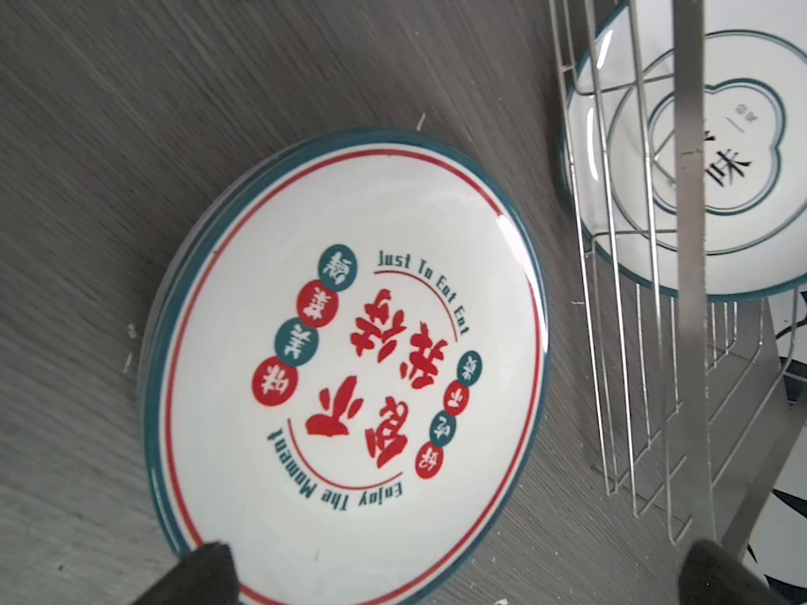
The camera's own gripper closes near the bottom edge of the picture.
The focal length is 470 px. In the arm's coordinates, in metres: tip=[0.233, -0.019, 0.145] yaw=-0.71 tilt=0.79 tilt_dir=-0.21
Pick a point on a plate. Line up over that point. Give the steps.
Plate: at (344, 387)
Where the gripper would land: (249, 420)
Error right in the picture ≈ 0.042 m
Error up in the picture ≈ 0.003 m
Picture right, in the arm's axes = (cos(yaw), sin(yaw)) = (cos(-0.71), sin(-0.71)) = (0.758, -0.652)
Picture up, in the arm's axes = (-sin(yaw), cos(yaw)) = (0.652, 0.758)
Move = error right * picture right + error up * picture up = 0.042 * (0.758, -0.652) + 0.003 * (0.652, 0.758) = (0.034, -0.025) m
Goal = tip + move = (0.233, -0.019) + (0.034, -0.025) = (0.267, -0.044) m
Length of the move = sqrt(0.034^2 + (-0.025)^2) = 0.042 m
Lined up before the move (within 0.02 m)? 0.042 >= 0.02, so no
